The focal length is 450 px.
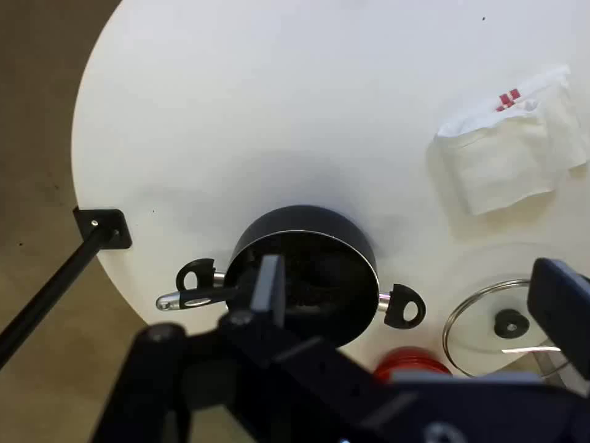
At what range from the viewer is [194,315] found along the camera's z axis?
0.864 m

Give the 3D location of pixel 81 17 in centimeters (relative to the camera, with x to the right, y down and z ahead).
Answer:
(-59.8, -57.3, 130.7)

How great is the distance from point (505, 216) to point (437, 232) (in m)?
0.110

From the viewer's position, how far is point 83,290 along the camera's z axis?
1730mm

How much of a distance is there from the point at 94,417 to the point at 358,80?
205.8cm

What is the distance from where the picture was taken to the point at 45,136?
4.899ft

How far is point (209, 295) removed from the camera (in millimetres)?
686

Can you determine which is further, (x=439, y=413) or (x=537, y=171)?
(x=537, y=171)

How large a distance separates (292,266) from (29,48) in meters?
1.129

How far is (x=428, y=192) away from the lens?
2.317ft

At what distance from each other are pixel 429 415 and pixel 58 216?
5.827ft

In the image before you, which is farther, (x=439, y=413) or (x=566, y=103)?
(x=566, y=103)

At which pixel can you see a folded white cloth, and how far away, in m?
(508, 160), 0.647 m

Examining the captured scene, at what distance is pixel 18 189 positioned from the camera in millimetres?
1597

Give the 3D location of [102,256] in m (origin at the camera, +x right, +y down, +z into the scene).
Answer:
(-0.341, 0.062, 0.825)

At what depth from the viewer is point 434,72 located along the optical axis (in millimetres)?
615

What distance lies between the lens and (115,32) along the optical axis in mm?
634

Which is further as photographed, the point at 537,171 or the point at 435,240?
the point at 435,240
